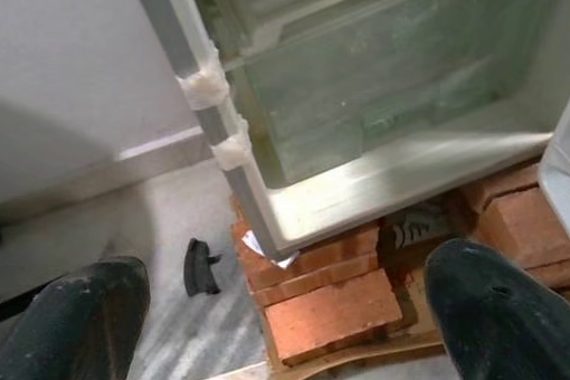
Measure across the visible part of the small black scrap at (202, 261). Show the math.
Actual span ≈ 10.6 cm
Endpoints: (202, 241), (202, 292)
Apparent span = 292 − 241 = 51 px
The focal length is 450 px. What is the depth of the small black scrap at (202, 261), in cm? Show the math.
Depth = focal length × actual span / apparent span = 450 × 10.6 / 51 = 93.5 cm
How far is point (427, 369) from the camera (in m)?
0.725
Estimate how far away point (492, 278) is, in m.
0.077
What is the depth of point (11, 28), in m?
0.727
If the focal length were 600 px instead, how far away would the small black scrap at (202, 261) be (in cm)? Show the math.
Depth = focal length × actual span / apparent span = 600 × 10.6 / 51 = 124.7 cm
